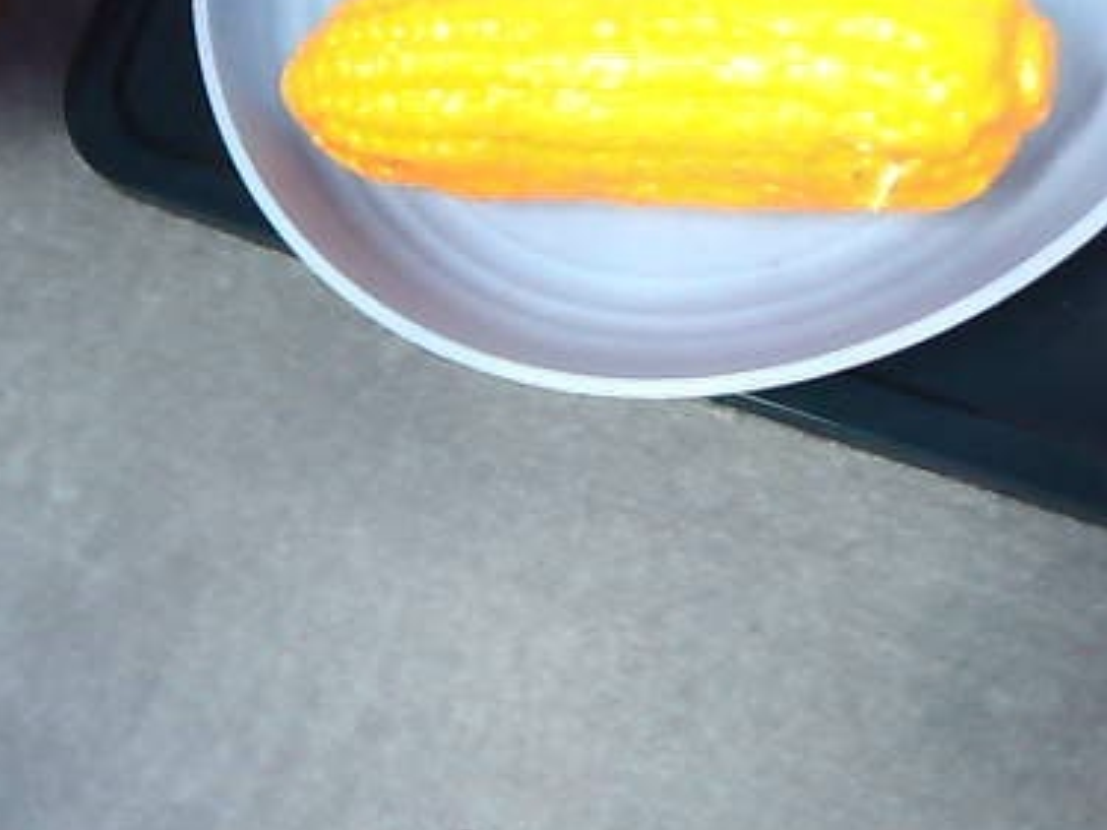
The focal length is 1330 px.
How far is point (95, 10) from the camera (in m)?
0.309
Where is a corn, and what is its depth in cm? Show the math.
Pixel: (692, 72)
Edges: (284, 73), (1055, 73)
Size in the image = 1055 - 284 = 771 px
Actual size ≈ 13.3 cm
Distance = focal length × actual size / size in the image = 1330 × 13.3 / 771 = 22.9 cm
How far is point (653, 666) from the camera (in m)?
0.251
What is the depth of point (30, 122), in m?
0.316
